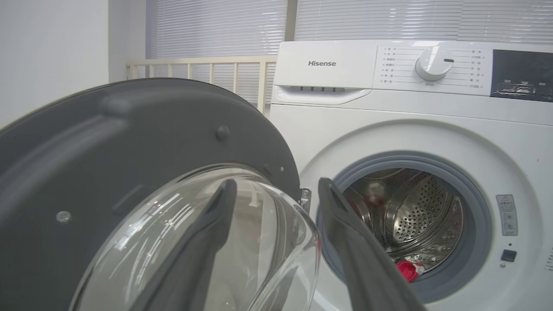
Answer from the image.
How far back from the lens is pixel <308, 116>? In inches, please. 17.4 in
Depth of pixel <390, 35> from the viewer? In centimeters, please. 111.1 cm
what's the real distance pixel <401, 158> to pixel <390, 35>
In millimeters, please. 1055 mm
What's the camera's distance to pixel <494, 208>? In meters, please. 0.376 m
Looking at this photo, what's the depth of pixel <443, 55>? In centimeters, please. 34.5 cm
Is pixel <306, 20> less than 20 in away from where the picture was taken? no
